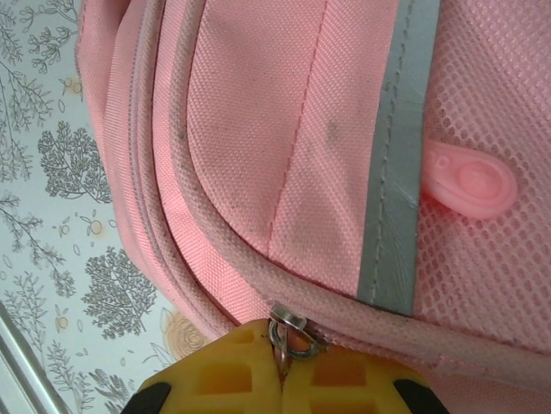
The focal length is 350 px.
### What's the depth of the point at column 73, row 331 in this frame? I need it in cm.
I'd say 24 cm.

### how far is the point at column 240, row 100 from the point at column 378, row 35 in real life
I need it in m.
Approximately 0.03 m.

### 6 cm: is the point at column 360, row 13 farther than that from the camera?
Yes.

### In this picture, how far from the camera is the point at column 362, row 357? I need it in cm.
7 cm.

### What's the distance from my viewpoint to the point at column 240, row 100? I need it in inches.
I'd estimate 3 in.

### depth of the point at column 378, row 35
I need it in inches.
Roughly 3 in from the viewpoint.

